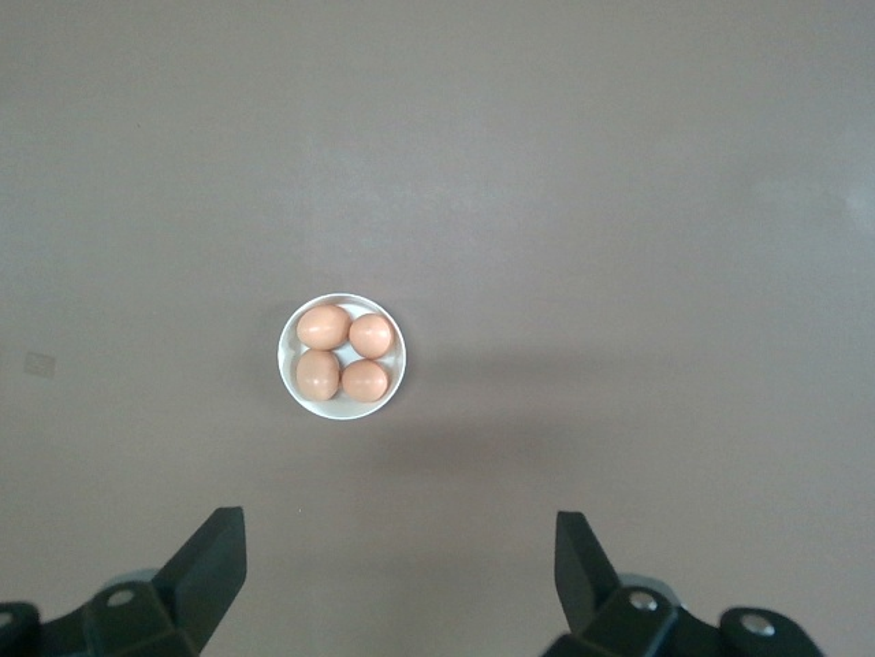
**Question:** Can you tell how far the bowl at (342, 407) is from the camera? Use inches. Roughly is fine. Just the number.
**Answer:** 20

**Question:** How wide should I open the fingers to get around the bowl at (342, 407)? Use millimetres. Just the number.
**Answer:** 119

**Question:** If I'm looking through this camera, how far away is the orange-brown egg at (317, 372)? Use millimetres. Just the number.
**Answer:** 493

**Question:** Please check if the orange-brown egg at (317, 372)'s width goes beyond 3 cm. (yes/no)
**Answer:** Yes

